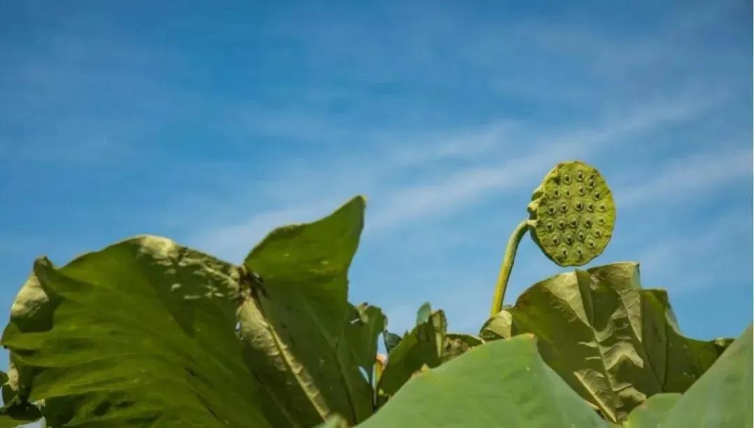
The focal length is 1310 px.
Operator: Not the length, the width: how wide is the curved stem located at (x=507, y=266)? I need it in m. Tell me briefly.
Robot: I'd say 0.01 m.
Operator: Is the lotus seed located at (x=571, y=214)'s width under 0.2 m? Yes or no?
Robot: yes
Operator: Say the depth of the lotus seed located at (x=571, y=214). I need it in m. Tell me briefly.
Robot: Somewhere near 1.49 m.
